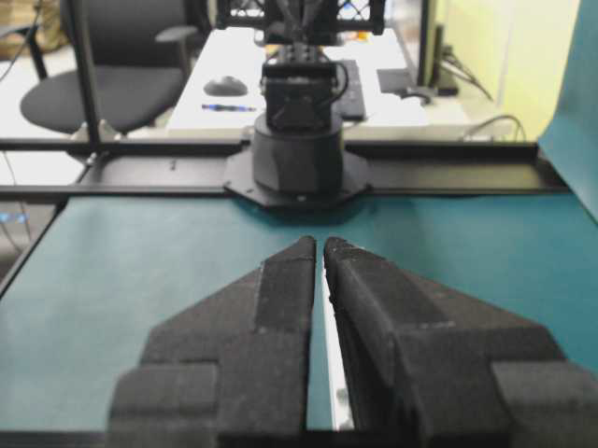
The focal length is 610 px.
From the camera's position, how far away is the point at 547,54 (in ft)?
5.367

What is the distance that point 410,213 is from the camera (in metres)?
0.778

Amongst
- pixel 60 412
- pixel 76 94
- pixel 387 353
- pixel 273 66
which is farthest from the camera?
pixel 76 94

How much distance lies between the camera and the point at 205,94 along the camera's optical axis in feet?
4.058

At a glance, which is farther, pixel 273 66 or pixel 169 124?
pixel 169 124

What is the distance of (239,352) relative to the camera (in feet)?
0.219

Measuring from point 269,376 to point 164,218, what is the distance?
0.725 meters

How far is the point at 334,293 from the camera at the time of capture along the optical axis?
0.379 ft

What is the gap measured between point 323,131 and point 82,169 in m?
0.391

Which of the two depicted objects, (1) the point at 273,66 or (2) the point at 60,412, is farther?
(1) the point at 273,66

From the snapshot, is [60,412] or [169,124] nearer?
[60,412]

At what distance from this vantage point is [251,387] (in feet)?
0.200

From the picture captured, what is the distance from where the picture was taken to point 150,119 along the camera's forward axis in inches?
78.23

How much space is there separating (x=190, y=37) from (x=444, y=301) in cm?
213.3

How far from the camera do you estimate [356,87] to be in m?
1.253

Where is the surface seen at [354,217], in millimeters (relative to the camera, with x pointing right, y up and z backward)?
(75, 19, -765)

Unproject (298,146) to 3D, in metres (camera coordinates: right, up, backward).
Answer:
(0.004, 0.105, -0.733)

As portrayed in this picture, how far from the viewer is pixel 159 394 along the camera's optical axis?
61mm

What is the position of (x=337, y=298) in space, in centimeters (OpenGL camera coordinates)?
(0.8, -1.2, -11.2)

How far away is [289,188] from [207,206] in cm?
11.3

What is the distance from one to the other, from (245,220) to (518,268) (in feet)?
1.069

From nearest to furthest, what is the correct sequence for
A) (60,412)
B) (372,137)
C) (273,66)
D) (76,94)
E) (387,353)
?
(387,353) < (60,412) < (273,66) < (372,137) < (76,94)

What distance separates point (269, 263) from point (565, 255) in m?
0.667
